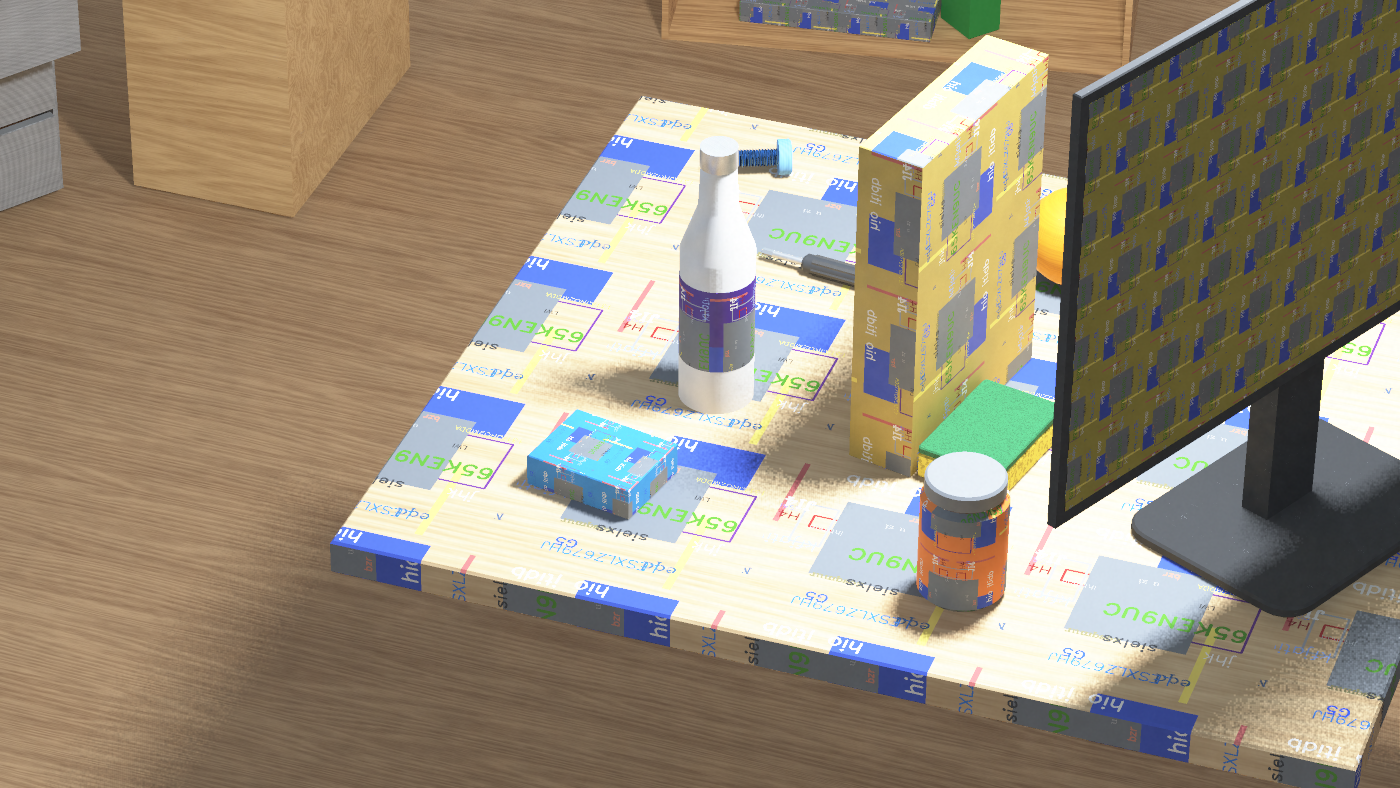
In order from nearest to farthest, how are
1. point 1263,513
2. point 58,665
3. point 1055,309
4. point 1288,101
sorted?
point 1288,101, point 1263,513, point 1055,309, point 58,665

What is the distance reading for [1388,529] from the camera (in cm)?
393.3

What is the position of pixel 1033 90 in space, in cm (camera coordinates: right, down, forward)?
(25.7, -23.4, 396.9)

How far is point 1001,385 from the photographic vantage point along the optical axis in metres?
4.053

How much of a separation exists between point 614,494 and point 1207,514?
45.5 centimetres

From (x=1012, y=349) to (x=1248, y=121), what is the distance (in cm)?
48.2

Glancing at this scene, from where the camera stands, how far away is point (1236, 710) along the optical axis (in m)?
3.764

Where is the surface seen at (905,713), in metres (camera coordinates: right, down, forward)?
(0.196, 0.304, 4.898)

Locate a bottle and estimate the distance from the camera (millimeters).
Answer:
[717,290], 4000 millimeters

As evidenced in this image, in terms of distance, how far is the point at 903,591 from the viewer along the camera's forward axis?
387.9 cm

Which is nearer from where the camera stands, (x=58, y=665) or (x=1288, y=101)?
(x=1288, y=101)

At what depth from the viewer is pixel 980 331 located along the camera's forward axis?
4.027 m

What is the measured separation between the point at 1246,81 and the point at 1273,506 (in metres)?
0.434

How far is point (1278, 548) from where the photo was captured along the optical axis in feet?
12.832

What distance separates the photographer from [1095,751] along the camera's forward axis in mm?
4854

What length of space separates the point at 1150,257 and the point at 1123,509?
0.375m

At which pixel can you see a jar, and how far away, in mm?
(963, 532), 3809 mm

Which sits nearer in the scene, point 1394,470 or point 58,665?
point 1394,470

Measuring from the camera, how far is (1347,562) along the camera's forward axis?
389.7cm
